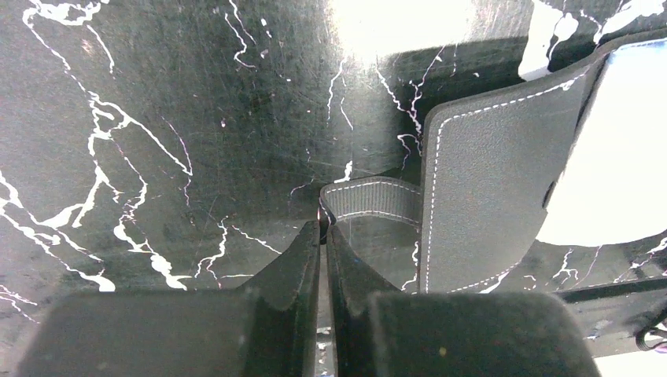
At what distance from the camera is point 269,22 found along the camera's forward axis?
0.328ft

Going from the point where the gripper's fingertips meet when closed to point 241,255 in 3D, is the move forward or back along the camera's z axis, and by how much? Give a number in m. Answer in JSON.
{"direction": "forward", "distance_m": 0.019}

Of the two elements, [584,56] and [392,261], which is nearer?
[584,56]

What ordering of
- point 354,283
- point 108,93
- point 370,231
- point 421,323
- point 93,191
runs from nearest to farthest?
point 421,323 < point 354,283 < point 108,93 < point 93,191 < point 370,231

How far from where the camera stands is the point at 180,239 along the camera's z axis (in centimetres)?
15.6

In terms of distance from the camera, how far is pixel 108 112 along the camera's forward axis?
0.366 feet

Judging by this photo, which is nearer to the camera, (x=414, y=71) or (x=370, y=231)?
(x=414, y=71)

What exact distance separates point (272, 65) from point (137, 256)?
0.114 m

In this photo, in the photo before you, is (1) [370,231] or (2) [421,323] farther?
(1) [370,231]

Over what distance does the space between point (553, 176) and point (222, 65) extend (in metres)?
0.140

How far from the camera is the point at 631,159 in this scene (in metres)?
0.145

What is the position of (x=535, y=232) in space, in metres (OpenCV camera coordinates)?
(0.101, 0.020, 0.163)

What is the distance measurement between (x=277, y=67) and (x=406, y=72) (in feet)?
0.143

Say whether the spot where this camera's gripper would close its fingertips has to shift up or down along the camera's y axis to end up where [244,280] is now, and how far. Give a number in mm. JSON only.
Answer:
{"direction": "down", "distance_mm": 30}

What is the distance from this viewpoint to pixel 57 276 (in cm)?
16.2

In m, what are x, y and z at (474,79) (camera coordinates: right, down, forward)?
(0.053, -0.040, 0.121)

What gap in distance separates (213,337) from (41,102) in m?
0.118

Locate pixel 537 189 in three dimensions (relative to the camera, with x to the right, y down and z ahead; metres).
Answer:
(0.090, -0.001, 0.145)

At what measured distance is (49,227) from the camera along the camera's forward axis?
0.462ft

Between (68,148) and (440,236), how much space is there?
142mm

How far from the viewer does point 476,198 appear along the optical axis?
13.2 centimetres

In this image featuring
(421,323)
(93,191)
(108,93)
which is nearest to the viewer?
(421,323)

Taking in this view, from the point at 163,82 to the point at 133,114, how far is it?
1.6 cm

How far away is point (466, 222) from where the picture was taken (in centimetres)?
13.8

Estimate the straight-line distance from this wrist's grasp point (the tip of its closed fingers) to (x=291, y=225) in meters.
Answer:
0.018

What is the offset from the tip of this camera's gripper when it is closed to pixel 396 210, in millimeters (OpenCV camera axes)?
(34, -9, 6)

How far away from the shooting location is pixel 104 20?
3.69 inches
